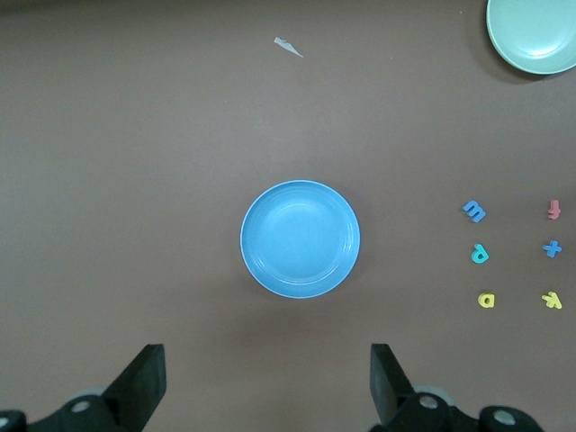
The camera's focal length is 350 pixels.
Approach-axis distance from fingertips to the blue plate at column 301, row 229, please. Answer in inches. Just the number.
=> 16.9
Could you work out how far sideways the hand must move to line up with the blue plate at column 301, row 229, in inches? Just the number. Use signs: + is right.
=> 1.1
